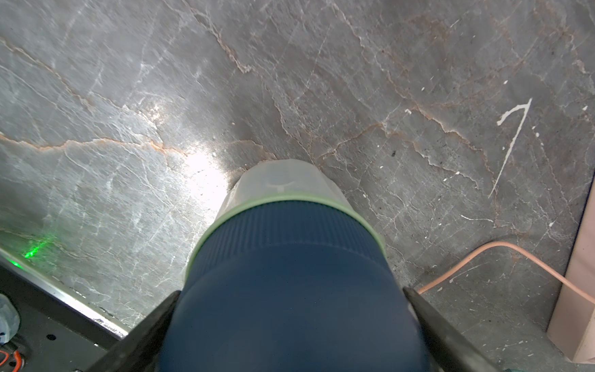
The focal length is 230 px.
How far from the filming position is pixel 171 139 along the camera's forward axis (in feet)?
0.434

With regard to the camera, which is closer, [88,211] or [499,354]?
[88,211]

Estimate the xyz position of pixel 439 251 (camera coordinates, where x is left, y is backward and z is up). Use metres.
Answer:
(-0.120, -0.197, -0.051)

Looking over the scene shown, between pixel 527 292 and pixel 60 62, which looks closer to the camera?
pixel 60 62

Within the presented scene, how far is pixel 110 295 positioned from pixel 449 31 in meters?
0.280

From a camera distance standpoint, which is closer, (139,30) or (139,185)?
(139,30)

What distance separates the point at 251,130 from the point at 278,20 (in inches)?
2.24

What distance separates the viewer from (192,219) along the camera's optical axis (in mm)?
155

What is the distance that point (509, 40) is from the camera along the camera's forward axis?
13.7cm

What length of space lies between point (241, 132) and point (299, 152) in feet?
0.124

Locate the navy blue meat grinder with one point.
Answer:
[293,264]

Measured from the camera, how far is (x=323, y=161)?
0.494ft

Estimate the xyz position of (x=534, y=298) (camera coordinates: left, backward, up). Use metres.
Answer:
(-0.240, -0.241, -0.107)

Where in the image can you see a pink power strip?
(589,264)

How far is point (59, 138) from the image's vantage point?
0.124 metres

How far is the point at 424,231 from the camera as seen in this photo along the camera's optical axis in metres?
0.186

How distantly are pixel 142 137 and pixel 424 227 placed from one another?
20.6cm

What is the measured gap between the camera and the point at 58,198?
0.448ft

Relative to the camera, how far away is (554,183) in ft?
0.607
